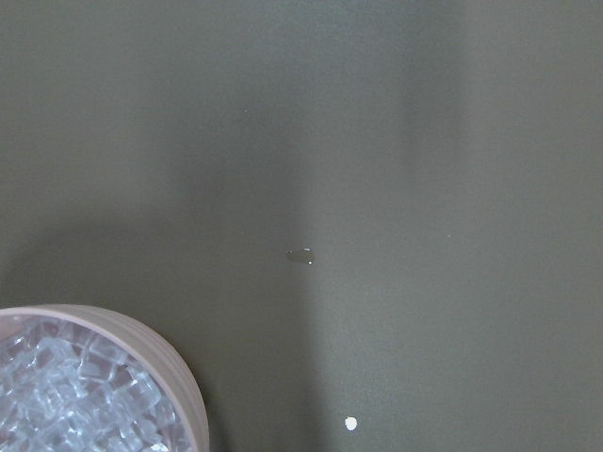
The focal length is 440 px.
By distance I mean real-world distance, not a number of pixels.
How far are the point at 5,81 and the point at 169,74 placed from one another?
134mm

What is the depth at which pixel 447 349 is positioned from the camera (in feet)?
1.066

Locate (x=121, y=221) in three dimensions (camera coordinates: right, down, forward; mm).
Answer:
(-142, -2, 341)

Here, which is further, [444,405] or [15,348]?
[444,405]

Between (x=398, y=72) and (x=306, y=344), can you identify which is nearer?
(x=398, y=72)

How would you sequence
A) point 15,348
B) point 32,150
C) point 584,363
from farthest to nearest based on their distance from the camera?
point 32,150, point 584,363, point 15,348

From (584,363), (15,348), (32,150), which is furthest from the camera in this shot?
(32,150)

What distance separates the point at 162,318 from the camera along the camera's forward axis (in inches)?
13.55

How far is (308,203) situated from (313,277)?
0.056 metres

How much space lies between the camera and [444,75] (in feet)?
1.017

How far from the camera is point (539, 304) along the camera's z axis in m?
0.316

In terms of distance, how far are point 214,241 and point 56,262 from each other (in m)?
0.131

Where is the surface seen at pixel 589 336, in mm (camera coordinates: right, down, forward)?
(208, 81, 314)

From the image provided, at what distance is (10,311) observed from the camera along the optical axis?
0.251 metres

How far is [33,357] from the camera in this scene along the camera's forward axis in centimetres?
29.2

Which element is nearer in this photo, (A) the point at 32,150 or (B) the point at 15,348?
(B) the point at 15,348

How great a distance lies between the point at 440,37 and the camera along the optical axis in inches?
12.14

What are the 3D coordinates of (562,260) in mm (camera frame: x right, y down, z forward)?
(187, 26, 312)

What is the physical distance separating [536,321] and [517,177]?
0.106 metres

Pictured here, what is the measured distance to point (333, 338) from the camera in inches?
13.08

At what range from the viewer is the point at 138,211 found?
1.112 ft

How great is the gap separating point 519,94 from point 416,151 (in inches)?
3.15

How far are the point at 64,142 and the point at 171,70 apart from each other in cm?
10.2
